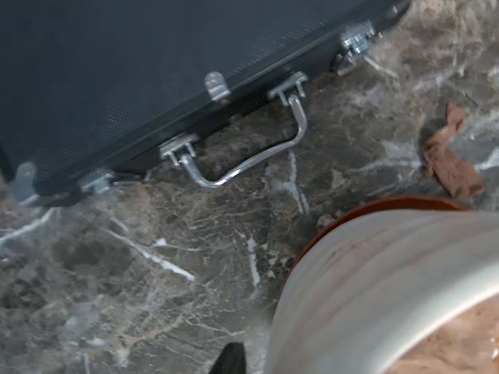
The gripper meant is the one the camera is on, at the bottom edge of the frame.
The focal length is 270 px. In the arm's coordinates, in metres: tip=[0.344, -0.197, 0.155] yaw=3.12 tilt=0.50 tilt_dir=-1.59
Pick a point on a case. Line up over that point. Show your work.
Case: pixel (96, 72)
Spot straight below the gripper: (288, 269)
Error right in the image ≈ -0.122 m
Error up in the image ≈ 0.131 m
Image right, in the arm's axes = (cos(yaw), sin(yaw)) = (cos(3.12), sin(3.12)) = (-1.000, 0.022)
Image up, in the arm's axes = (-sin(yaw), cos(yaw)) = (-0.022, -1.000)
Move = error right × image right + error up × image up = -0.122 × (-1.000, 0.022) + 0.131 × (-0.022, -1.000) = (0.119, -0.134) m
Goal = tip + move = (0.344, -0.197) + (0.119, -0.134) = (0.463, -0.331) m
Distance to move = √(0.119² + (-0.134)²) = 0.179 m
Lined up before moving (within 0.02 m)? 0.179 ≥ 0.02, so no
